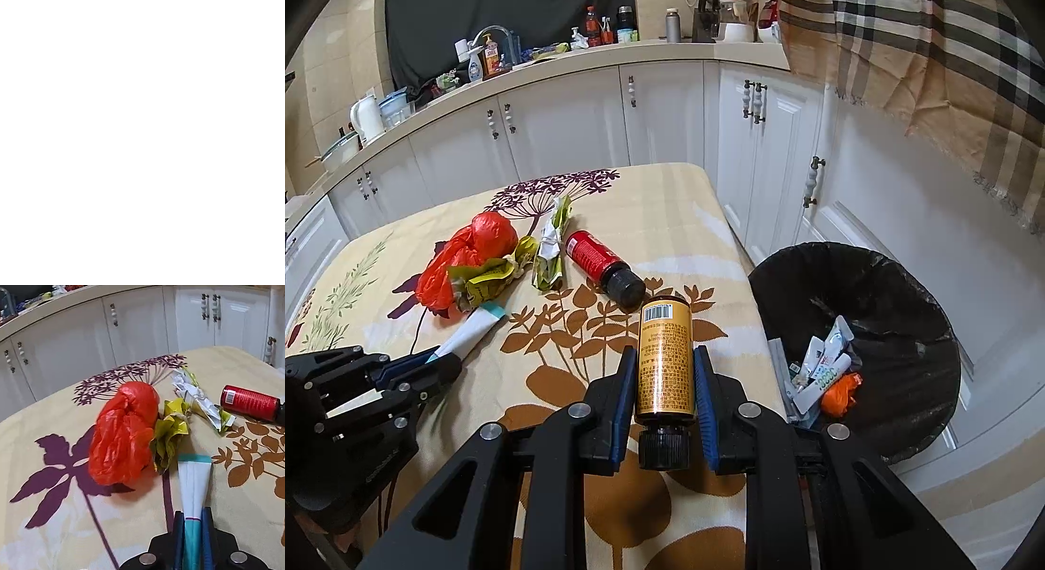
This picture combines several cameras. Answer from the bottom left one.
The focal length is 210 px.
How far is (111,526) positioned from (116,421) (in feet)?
0.230

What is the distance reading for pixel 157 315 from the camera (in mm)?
962

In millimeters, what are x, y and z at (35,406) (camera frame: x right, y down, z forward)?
(-168, -39, 302)

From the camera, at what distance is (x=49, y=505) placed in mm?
153

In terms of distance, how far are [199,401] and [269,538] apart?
5.11 inches

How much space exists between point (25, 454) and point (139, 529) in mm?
163

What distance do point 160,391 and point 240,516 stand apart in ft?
0.534

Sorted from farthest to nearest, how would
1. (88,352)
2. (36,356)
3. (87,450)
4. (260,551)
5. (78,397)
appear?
(88,352), (36,356), (78,397), (87,450), (260,551)

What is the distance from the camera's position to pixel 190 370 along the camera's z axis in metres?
0.270

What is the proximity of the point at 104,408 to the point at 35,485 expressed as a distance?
0.309 ft

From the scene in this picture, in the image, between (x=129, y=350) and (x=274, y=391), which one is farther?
(x=129, y=350)

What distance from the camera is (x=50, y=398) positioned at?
30.5cm

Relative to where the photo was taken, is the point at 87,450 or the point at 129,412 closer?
the point at 129,412

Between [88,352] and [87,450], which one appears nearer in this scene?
[87,450]

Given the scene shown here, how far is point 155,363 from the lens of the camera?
0.306 metres

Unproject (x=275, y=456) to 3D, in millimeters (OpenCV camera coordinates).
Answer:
(101, 20, 138)

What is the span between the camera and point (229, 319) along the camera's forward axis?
0.665m

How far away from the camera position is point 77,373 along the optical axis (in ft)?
3.224

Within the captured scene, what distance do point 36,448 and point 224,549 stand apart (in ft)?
0.690

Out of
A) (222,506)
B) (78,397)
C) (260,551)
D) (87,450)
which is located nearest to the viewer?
(260,551)

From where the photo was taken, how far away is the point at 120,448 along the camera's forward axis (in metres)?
0.133

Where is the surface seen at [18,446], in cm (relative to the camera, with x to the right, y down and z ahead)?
(-15.5, 1.6, 23.0)

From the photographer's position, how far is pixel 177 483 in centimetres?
14.2
